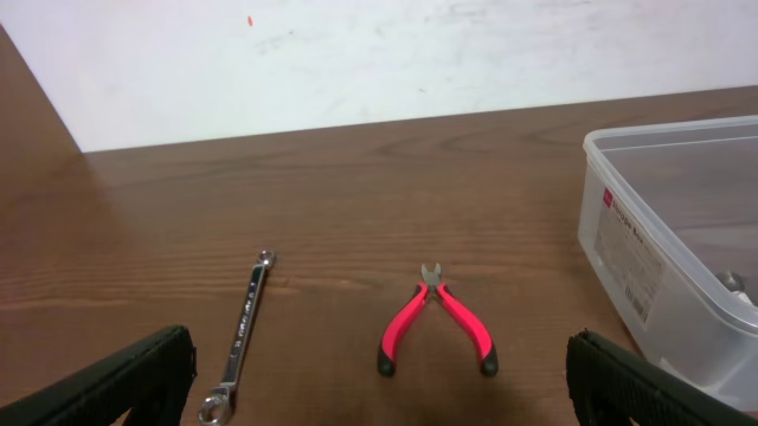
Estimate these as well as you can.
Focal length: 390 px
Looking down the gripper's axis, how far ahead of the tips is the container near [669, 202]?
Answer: Projected onto the approach axis, the distance from the fingertips to the container comes to 23.6 cm.
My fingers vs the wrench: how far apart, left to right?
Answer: For the fingers to line up with the wrench, the hand should shift 10.8 cm to the left.
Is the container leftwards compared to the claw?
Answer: no
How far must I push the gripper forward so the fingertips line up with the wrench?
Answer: Moving straight along its axis, the tool tip reaches the level of the wrench after 9.7 cm.
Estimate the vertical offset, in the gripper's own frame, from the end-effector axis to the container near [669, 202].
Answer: For the arm to point straight at the container near [669, 202], its up/down shift in gripper coordinates is 6.7 cm down.
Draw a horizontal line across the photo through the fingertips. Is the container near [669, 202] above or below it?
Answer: The container near [669, 202] appears above the fingertips in the photo.
